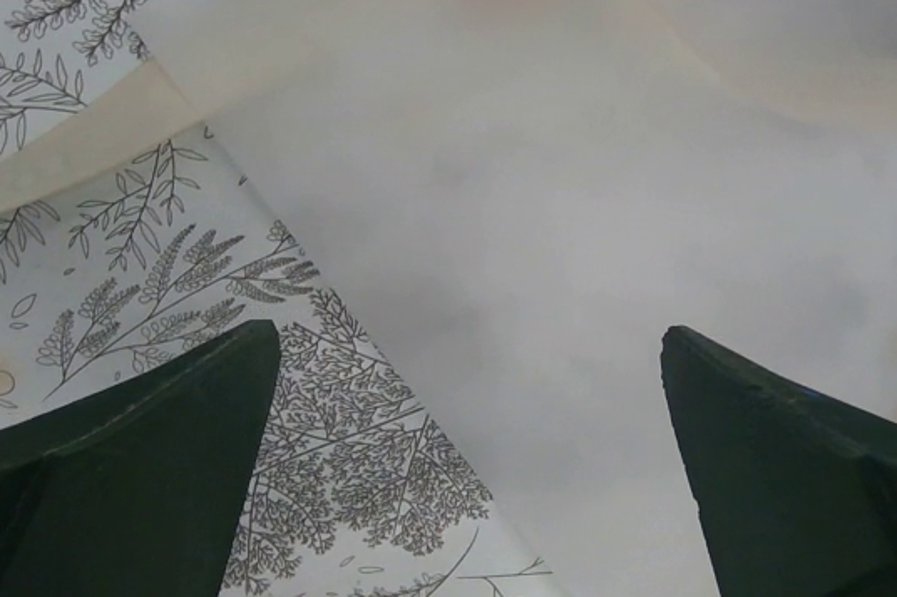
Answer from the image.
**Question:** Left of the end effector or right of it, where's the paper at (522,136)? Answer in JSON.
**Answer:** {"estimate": "right"}

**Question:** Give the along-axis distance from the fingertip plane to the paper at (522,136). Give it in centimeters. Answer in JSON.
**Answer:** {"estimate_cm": 8.2}

